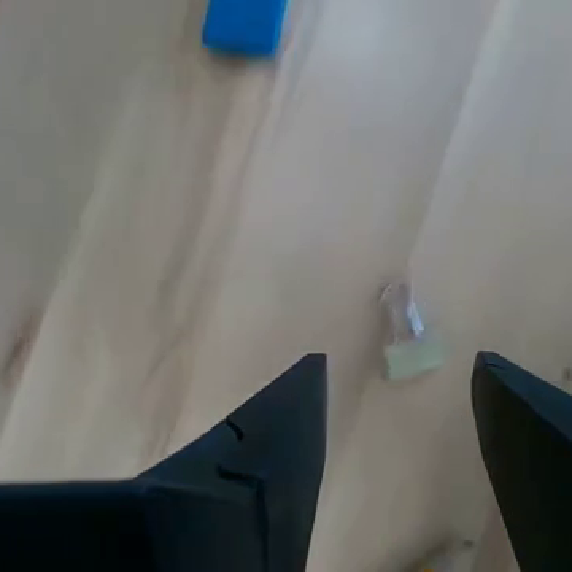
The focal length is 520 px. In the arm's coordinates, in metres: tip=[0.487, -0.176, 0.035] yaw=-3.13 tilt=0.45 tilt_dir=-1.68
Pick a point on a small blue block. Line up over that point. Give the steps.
Small blue block: pixel (229, 34)
Where the gripper would land: (388, 364)
Offset right in the picture ≈ -0.045 m
Offset up in the picture ≈ 0.091 m
Picture right, in the arm's axes = (cos(yaw), sin(yaw)) = (cos(-3.13), sin(-3.13)) = (-1.000, -0.012)
Picture up, in the arm's axes = (-sin(yaw), cos(yaw)) = (0.012, -1.000)
Move = offset right * picture right + offset up * picture up = -0.045 * (-1.000, -0.012) + 0.091 * (0.012, -1.000) = (0.046, -0.090) m
New position = tip + move = (0.487, -0.176) + (0.046, -0.090) = (0.533, -0.266) m
Length of the move = sqrt(0.046^2 + (-0.090)^2) = 0.101 m
Lined up before the move (within 0.02 m)? 0.101 >= 0.02, so no
